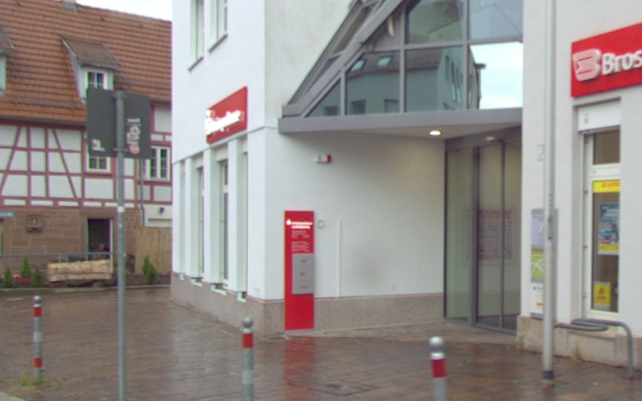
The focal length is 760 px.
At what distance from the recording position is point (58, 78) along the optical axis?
29519 mm

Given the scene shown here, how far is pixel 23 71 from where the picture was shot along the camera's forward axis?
2916 cm

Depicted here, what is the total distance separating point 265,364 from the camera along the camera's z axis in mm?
11679

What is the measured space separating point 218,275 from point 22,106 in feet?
50.5

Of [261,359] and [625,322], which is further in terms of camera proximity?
[261,359]

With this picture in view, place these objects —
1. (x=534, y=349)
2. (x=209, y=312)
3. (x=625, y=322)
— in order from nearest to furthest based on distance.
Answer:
1. (x=625, y=322)
2. (x=534, y=349)
3. (x=209, y=312)

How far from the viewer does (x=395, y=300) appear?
40.8 feet

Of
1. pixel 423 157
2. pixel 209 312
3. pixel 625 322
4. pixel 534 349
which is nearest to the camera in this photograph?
pixel 625 322

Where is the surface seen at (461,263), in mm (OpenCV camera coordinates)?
(2417, 1067, 12956)

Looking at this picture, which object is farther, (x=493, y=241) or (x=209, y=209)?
(x=209, y=209)

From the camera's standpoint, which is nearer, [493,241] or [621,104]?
[621,104]

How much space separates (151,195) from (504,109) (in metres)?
22.8

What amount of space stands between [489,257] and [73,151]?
19.4 m

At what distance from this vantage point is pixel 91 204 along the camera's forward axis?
28.8m

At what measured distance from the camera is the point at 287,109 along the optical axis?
11895 millimetres

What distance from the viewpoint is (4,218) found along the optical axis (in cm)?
2224

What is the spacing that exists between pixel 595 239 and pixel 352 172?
177 inches

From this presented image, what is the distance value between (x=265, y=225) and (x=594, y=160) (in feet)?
16.8

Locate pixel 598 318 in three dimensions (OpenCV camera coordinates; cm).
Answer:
(335, 139, 878)

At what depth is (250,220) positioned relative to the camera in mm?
12600

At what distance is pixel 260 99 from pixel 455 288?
445 cm

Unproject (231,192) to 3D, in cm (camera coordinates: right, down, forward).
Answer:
(-167, -13, 1509)

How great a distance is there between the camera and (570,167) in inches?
353
